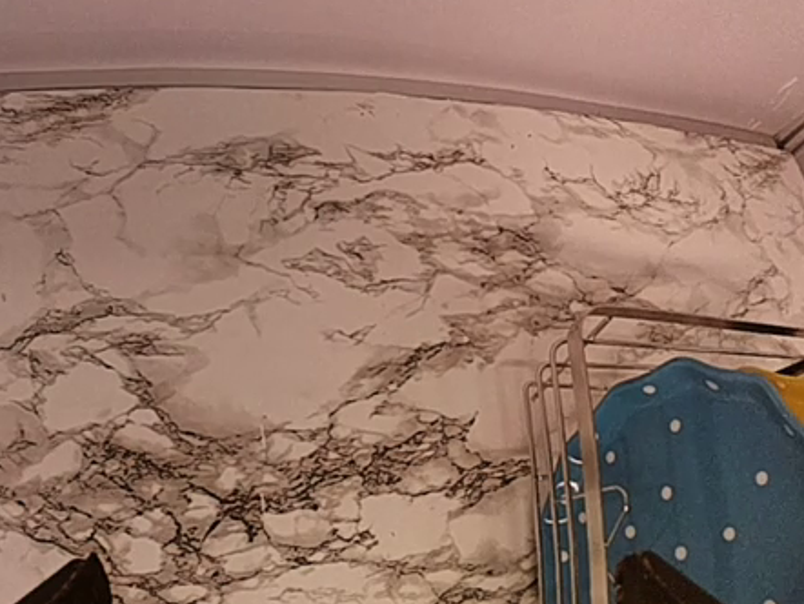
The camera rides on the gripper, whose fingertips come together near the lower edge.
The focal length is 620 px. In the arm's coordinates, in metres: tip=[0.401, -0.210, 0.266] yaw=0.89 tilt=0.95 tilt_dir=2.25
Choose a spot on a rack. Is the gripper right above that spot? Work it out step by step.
Rack: at (643, 332)
Where the gripper would land: (236, 588)
Offset right in the picture ≈ 0.313 m
Offset up in the picture ≈ 0.188 m
Picture right, in the arm's axes = (cos(yaw), sin(yaw)) = (cos(0.89), sin(0.89)) = (0.629, 0.777)
Picture up, in the arm's axes = (-sin(yaw), cos(yaw)) = (-0.777, 0.629)
Move = offset right × picture right + offset up × picture up = 0.313 × (0.629, 0.777) + 0.188 × (-0.777, 0.629) = (0.051, 0.361) m
New position = tip + move = (0.401, -0.210) + (0.051, 0.361) = (0.452, 0.151) m
Length of the move = √(0.051² + 0.361²) = 0.365 m
Lined up (within 0.02 m)? 0.365 ≥ 0.02, so no
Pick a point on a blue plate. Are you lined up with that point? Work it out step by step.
Blue plate: at (719, 484)
Where the gripper would land: (236, 588)
Offset right in the picture ≈ 0.223 m
Offset up in the picture ≈ 0.036 m
Picture right, in the arm's axes = (cos(yaw), sin(yaw)) = (cos(0.89), sin(0.89)) = (0.629, 0.777)
Picture up, in the arm's axes = (-sin(yaw), cos(yaw)) = (-0.777, 0.629)
Move = offset right × picture right + offset up × picture up = 0.223 × (0.629, 0.777) + 0.036 × (-0.777, 0.629) = (0.112, 0.196) m
New position = tip + move = (0.401, -0.210) + (0.112, 0.196) = (0.513, -0.014) m
Length of the move = √(0.112² + 0.196²) = 0.226 m
Lined up (within 0.02 m)? 0.226 ≥ 0.02, so no
